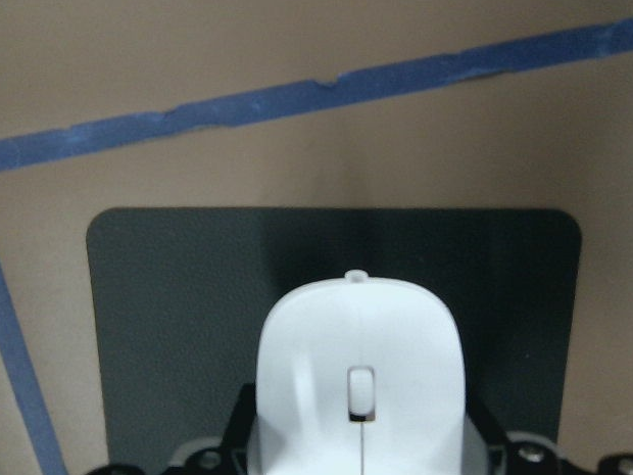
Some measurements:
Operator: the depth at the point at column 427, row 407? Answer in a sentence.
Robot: Its depth is about 5.1 in.
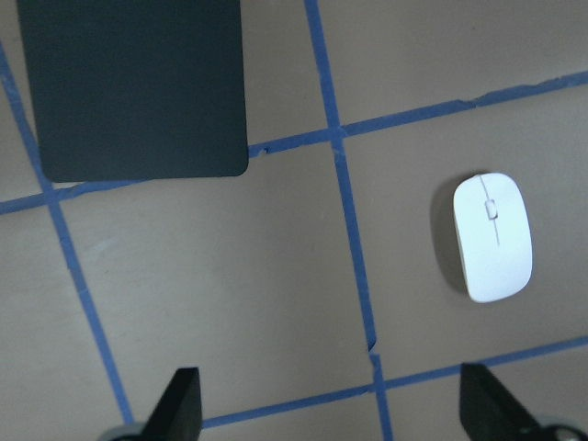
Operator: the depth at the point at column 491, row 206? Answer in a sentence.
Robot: Its depth is about 13.6 in.
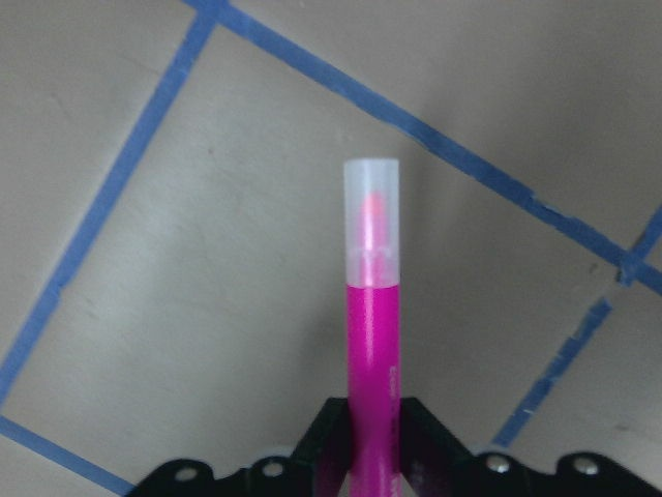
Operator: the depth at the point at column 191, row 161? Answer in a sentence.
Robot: Its depth is about 9.0 in.
